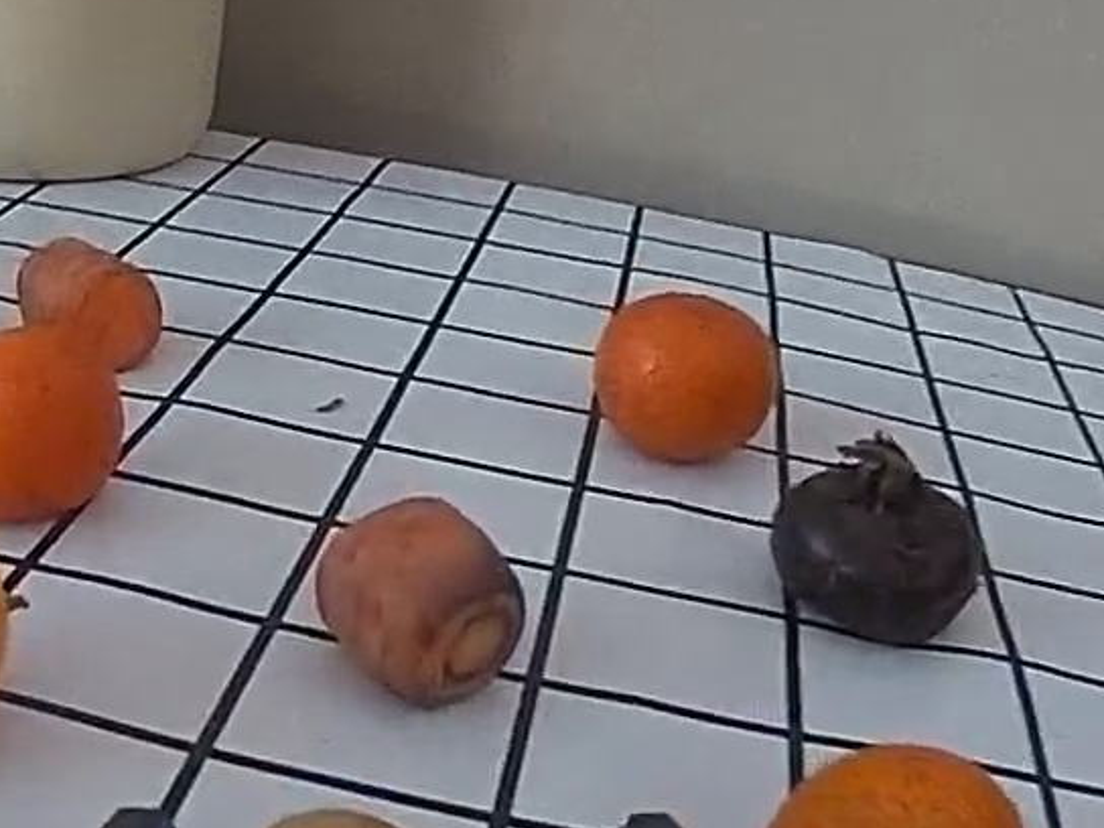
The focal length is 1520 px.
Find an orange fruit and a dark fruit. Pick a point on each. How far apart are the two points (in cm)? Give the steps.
Orange fruit: at (895, 826), depth ≈ 18.6 cm
Dark fruit: at (871, 550), depth ≈ 28.8 cm
Difference across the image ≈ 4.3 cm
Depth difference = 28.8 − 18.6 = 10.2 cm
Distance = √(difference across the image² + depth difference²) = √(4.3² + 10.2²) = 11.1 cm
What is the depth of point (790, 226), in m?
0.582
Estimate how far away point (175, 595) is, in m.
0.279
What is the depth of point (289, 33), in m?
0.592
